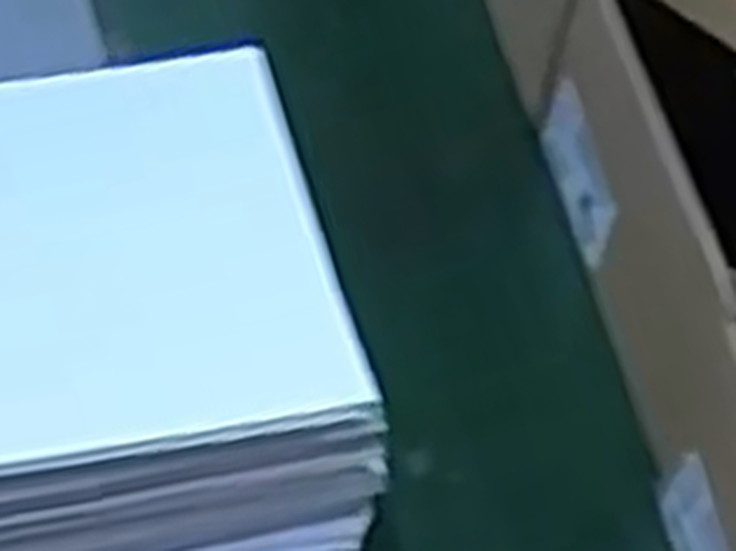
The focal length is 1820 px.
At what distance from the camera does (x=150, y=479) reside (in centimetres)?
68.4

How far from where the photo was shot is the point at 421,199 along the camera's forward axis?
1.06 metres

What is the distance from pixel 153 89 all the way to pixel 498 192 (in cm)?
31.3

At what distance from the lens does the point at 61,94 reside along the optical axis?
773 mm

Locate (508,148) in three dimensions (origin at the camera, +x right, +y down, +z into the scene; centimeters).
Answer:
(8.0, -7.4, 107.7)

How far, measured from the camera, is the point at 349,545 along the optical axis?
0.76 m

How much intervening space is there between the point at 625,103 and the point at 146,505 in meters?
0.43

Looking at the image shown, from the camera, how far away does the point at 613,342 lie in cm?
96.0

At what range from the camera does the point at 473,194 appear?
3.473 ft

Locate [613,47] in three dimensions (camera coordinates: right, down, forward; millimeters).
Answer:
(133, -124, 1023)

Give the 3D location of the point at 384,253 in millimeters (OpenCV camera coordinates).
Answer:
(9, -12, 1036)

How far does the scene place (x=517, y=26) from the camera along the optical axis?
115.5 centimetres

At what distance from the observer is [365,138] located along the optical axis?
108.4cm

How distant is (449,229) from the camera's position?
1044mm
